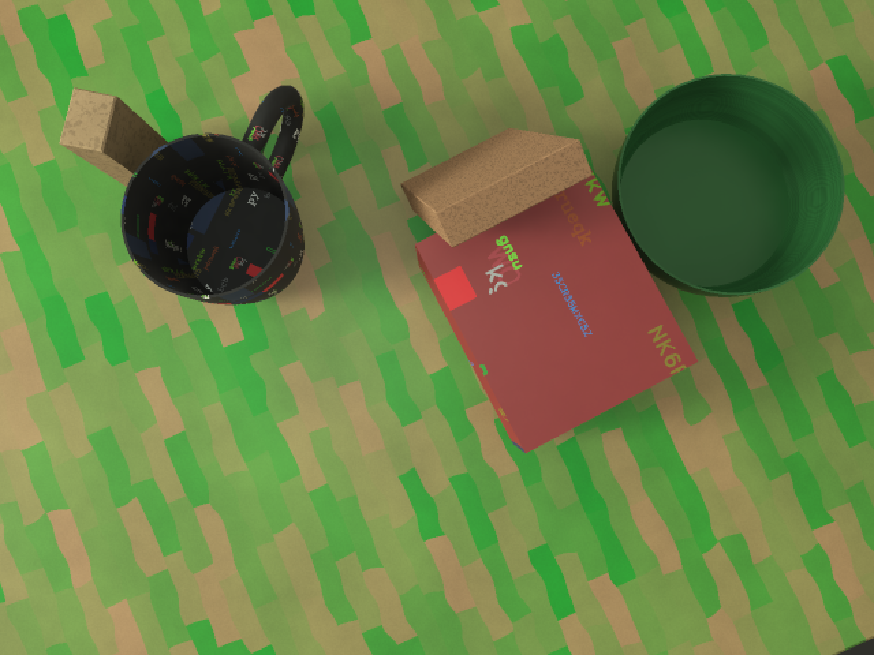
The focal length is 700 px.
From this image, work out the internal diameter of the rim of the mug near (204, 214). Roughly 3 inches
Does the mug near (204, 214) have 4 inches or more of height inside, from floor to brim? No
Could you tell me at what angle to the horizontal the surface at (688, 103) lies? Roughly 73°
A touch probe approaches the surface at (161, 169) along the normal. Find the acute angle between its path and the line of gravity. Roughly 88°
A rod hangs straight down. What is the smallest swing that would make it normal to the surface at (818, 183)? Roughly 79°
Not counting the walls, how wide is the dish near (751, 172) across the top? Roughly 4 inches
